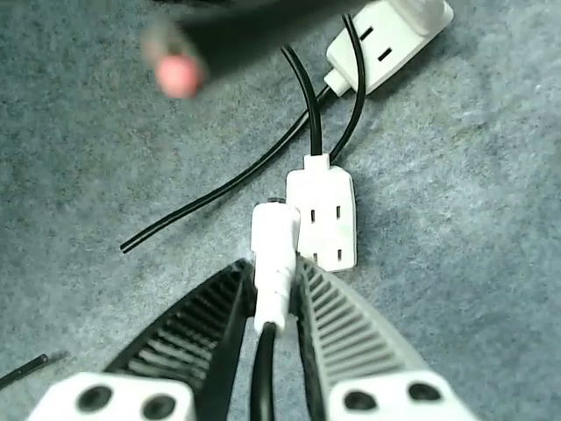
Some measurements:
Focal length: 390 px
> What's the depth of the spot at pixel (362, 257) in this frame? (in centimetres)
About 20.8cm
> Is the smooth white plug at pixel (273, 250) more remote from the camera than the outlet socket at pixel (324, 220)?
No
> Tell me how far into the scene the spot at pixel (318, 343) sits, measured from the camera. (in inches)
About 3.6in
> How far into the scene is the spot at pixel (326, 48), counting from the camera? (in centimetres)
About 19.0cm
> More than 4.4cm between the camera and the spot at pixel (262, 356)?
Yes
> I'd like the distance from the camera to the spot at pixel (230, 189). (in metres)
About 0.204m
